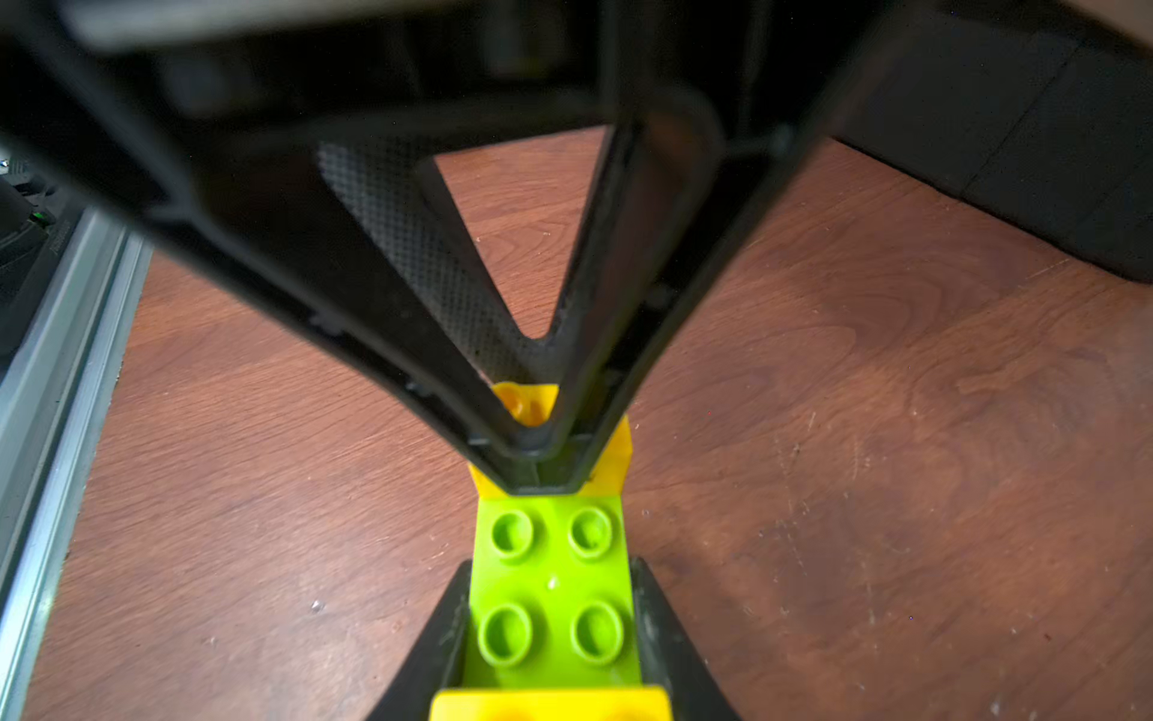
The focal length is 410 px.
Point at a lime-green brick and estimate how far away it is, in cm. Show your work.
Position in the image: (554, 581)
Edges: (470, 593), (631, 590)
Apparent size = √((631 - 470)² + (593 - 590)²) = 161 px
Physical size ≈ 3.2 cm
Distance from the camera = focal length × physical size / apparent size = 410 × 3.2 / 161 = 8.1 cm
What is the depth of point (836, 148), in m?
0.293
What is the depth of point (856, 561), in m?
0.132
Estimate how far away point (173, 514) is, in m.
0.158
